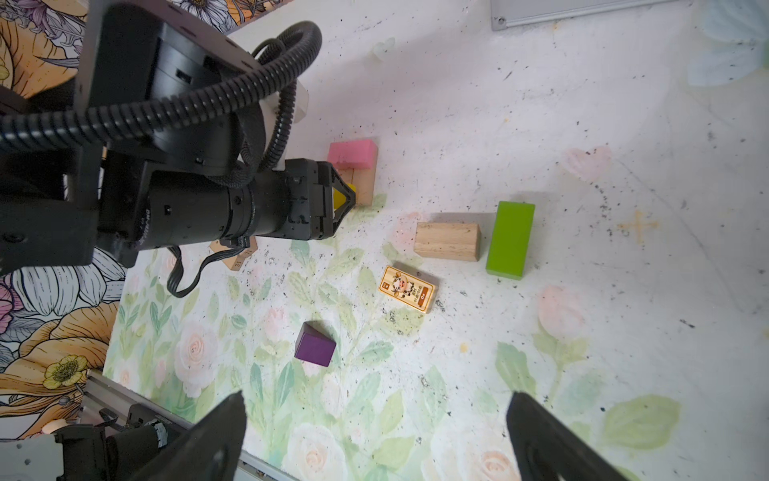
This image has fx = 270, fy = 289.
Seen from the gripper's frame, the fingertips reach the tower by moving 3 centimetres left, 3 centimetres up and 29 centimetres forward.
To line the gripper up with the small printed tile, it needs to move 4 centimetres right.
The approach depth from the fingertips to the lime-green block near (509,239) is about 15 centimetres.
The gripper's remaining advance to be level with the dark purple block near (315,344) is 18 centimetres.
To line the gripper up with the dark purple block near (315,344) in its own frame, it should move 7 centimetres left and 14 centimetres down.
